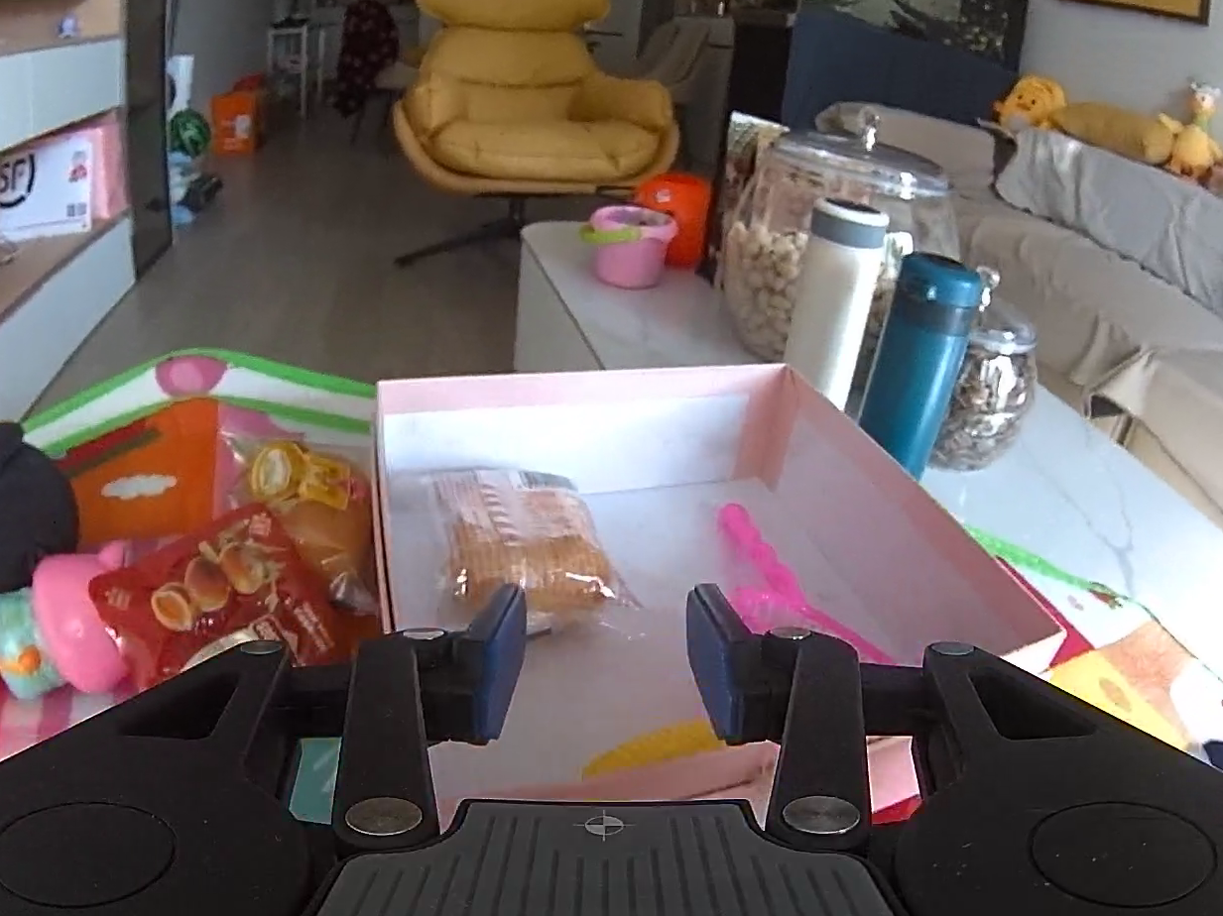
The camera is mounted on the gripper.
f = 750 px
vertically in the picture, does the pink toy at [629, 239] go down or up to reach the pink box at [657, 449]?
Down.
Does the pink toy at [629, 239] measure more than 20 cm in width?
Nope.
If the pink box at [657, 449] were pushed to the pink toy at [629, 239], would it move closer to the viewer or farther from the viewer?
Farther.
